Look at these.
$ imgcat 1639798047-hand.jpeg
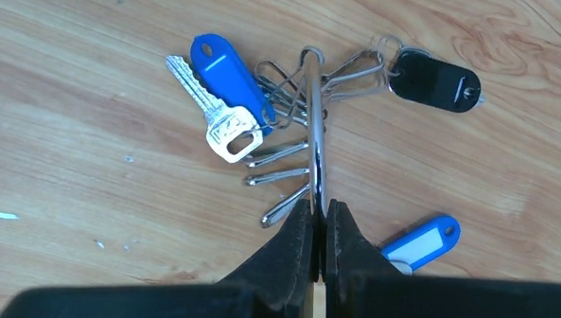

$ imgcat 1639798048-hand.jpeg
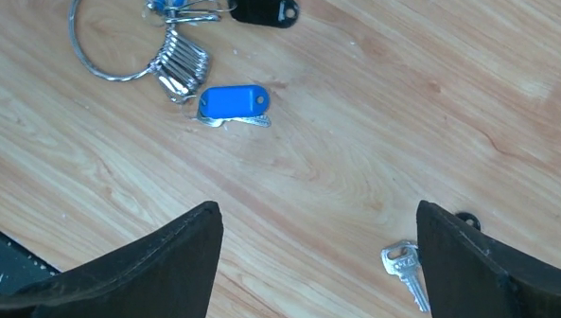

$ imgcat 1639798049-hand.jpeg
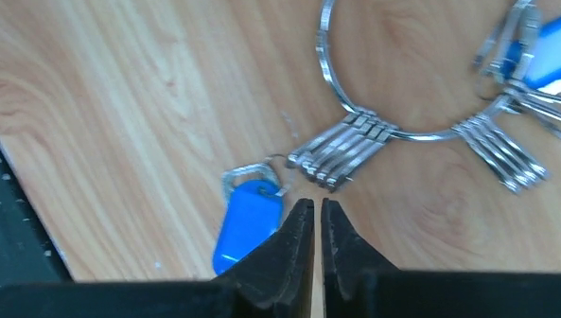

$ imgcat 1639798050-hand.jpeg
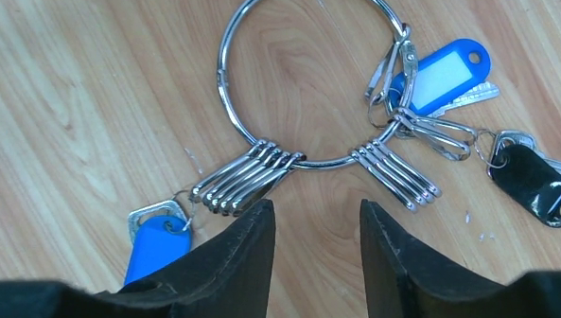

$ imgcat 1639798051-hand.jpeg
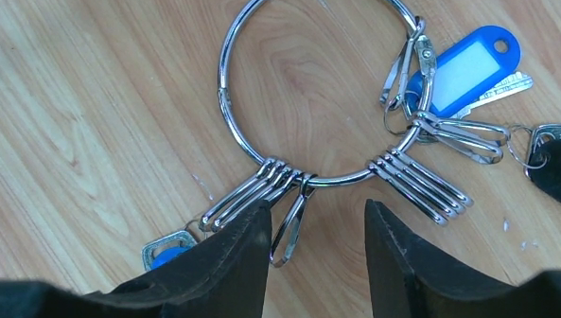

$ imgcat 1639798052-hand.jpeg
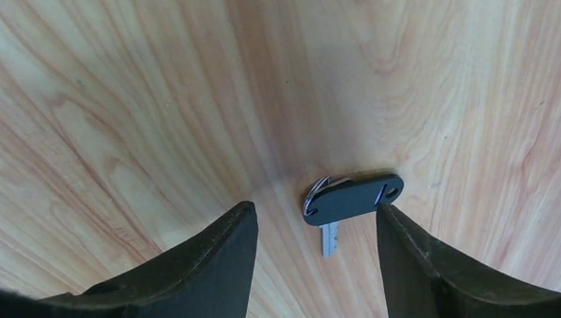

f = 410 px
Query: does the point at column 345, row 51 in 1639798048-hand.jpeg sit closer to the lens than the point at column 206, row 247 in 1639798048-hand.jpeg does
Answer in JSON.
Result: {"estimate": false}
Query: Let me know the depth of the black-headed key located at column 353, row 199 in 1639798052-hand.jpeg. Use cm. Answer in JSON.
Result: {"estimate_cm": 16.9}
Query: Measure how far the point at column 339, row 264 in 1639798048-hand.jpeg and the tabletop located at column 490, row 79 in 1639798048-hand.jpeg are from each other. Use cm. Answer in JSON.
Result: {"estimate_cm": 16.3}
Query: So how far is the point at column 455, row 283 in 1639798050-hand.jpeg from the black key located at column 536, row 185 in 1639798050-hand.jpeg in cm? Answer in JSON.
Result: {"estimate_cm": 12.9}
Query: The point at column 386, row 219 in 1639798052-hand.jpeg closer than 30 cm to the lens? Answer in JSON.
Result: {"estimate": true}
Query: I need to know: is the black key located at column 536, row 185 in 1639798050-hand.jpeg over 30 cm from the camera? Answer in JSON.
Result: {"estimate": false}
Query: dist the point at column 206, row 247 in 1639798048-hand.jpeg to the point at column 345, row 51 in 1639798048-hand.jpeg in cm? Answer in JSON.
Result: {"estimate_cm": 19.1}
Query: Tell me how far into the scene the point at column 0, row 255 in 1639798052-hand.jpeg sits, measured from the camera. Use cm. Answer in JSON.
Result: {"estimate_cm": 13.2}
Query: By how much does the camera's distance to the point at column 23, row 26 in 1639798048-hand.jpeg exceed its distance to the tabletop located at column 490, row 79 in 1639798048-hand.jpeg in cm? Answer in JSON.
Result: {"estimate_cm": 6.0}
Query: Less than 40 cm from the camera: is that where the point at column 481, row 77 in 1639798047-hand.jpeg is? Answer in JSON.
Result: {"estimate": true}
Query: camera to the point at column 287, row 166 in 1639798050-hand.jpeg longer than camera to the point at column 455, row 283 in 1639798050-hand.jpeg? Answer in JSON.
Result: {"estimate": true}
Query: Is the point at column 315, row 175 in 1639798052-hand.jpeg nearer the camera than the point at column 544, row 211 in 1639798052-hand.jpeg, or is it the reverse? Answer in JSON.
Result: {"estimate": "point at column 315, row 175 in 1639798052-hand.jpeg"}
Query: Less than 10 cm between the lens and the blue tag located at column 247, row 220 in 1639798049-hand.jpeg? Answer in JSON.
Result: {"estimate": false}
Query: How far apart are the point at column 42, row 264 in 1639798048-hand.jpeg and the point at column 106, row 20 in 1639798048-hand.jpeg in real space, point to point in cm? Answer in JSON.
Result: {"estimate_cm": 19.0}
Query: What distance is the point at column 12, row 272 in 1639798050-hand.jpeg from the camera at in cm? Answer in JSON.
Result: {"estimate_cm": 17.4}
